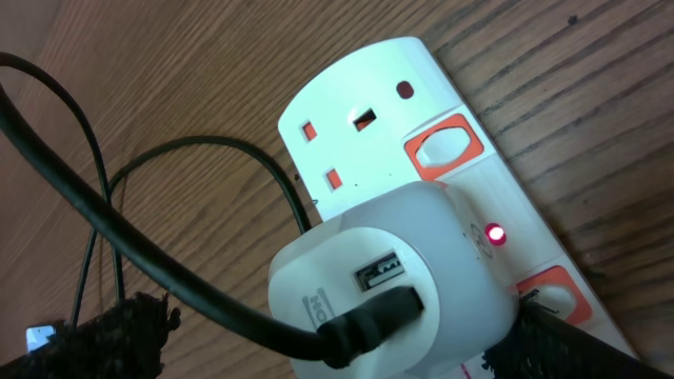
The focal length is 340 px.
Relative to the camera, point (404, 72) sits at a depth of 0.116 m.
The depth at point (46, 155) is 0.067 m.
The camera sees point (376, 354) at a depth of 0.082 m.
The depth of point (117, 262) exceeds that of point (616, 51) by 0.151 m.
Of point (35, 43) and point (598, 287), the shallower in depth is point (598, 287).
The estimated distance from point (117, 262) to point (598, 287) is 0.290 m.
The straight-line distance between point (404, 72) and point (376, 354) is 0.088 m.
